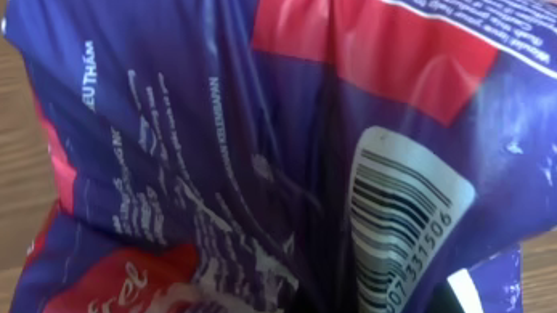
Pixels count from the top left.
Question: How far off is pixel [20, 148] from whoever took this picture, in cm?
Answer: 41.0

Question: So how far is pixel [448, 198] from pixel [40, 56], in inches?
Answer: 3.3

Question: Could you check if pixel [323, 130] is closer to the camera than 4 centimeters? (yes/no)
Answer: no

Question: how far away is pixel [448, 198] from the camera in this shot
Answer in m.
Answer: 0.074

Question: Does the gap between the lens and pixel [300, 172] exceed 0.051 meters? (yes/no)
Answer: yes

